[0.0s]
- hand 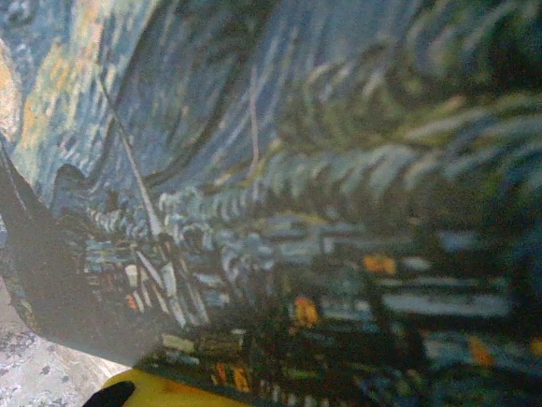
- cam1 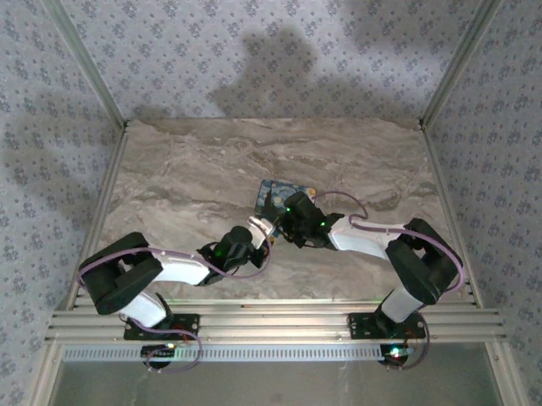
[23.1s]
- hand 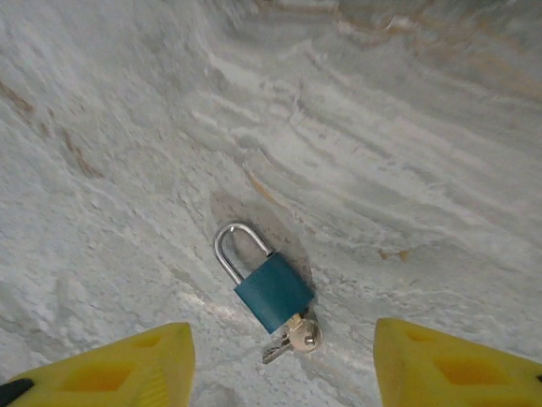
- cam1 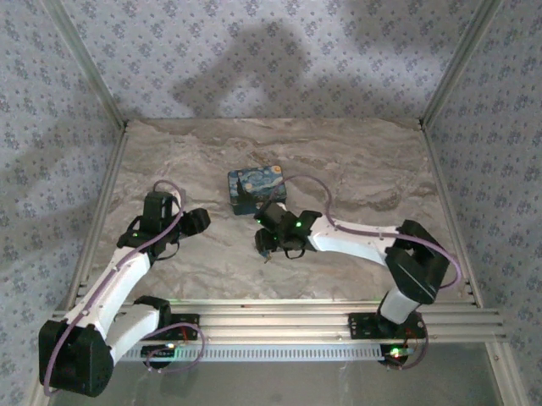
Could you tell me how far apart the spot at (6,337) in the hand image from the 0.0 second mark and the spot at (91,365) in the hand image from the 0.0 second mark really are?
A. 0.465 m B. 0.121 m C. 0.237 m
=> C
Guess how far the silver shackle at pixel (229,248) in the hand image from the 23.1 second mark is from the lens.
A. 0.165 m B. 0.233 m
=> A
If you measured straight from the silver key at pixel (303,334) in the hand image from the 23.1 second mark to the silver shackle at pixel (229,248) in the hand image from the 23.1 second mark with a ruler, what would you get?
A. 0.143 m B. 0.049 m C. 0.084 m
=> B
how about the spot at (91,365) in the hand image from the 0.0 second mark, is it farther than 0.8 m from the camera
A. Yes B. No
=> B
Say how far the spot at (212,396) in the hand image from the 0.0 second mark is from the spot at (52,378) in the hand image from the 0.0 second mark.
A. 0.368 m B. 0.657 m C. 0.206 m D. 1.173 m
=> B
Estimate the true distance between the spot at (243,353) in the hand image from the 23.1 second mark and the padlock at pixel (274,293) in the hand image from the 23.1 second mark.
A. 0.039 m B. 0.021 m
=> A
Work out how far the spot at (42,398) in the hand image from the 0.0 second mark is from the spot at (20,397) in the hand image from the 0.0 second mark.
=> 0.028 m
